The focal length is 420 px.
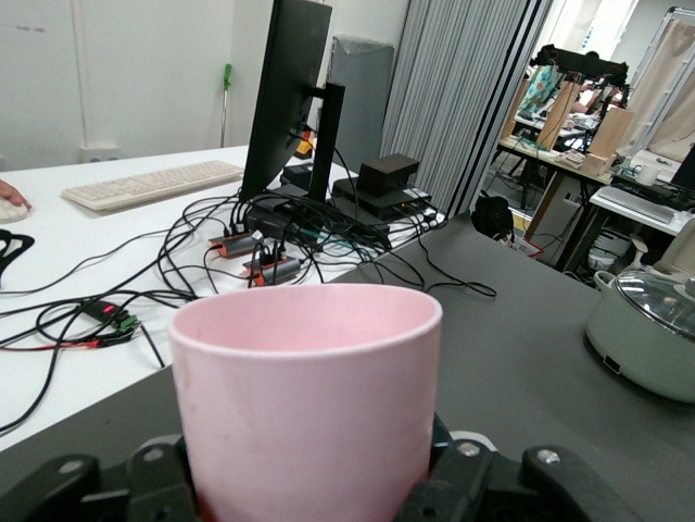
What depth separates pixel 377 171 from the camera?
3.731ft

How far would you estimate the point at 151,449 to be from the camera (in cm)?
11.5

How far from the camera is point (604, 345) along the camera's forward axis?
804 mm

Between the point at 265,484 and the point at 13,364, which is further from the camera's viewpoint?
the point at 13,364

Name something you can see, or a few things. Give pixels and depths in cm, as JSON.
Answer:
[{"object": "cup", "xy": [310, 412], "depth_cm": 8.5}]

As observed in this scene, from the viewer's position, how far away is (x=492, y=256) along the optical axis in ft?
3.685

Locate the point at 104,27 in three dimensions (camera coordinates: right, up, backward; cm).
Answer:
(-109.8, 106.0, -186.0)

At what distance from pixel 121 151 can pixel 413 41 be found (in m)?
1.671

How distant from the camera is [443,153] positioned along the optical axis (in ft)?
7.737

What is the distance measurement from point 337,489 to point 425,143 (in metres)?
2.482

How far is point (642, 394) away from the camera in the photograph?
29.77 inches

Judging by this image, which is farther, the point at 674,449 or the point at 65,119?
the point at 65,119

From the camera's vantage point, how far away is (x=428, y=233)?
1151 millimetres

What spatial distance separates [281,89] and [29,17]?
163.1cm

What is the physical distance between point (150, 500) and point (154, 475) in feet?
0.054

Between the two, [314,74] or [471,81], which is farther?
[471,81]

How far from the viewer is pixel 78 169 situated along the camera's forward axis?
1.021 metres

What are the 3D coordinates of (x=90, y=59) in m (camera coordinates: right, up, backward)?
(-1.171, 0.927, -1.875)
